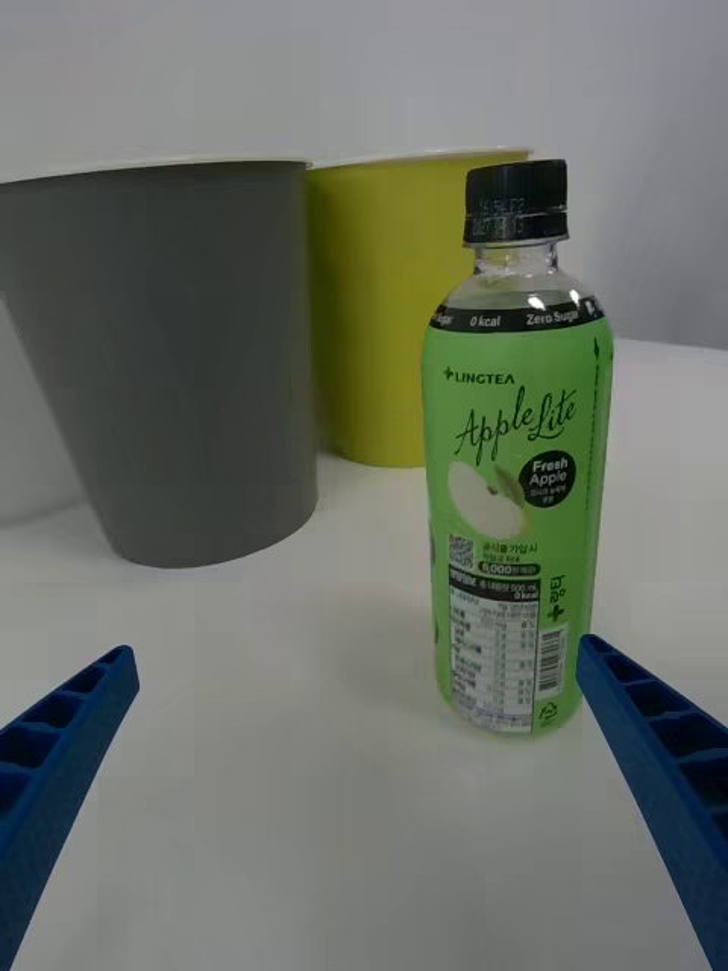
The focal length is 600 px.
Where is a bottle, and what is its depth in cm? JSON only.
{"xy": [516, 455], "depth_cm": 18.3}
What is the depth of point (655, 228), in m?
0.843
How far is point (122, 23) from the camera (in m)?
0.421
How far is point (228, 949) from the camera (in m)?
0.174
